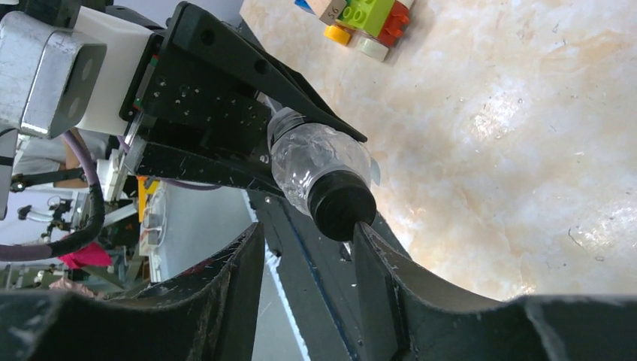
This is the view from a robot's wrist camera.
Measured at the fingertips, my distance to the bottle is 3 cm.
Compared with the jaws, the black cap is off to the right.
